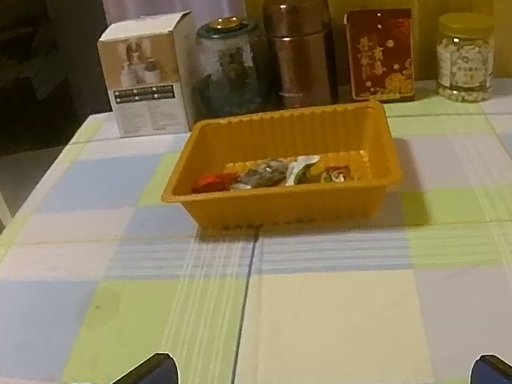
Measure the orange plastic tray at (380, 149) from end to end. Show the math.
Physical span ≈ 27.5 cm
Edges: (168, 179), (398, 159)
Apparent span = sqrt((398 - 168)^2 + (179 - 159)^2) = 231 px
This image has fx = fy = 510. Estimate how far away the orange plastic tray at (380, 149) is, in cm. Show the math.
Distance from the camera = focal length * physical span / apparent span = 510 * 27.5 / 231 = 60.7 cm
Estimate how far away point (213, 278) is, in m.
0.55
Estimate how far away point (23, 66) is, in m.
0.94
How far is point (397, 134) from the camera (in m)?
0.77
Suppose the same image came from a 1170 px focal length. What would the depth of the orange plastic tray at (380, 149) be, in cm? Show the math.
Distance from the camera = focal length * physical span / apparent span = 1170 * 27.5 / 231 = 139.3 cm
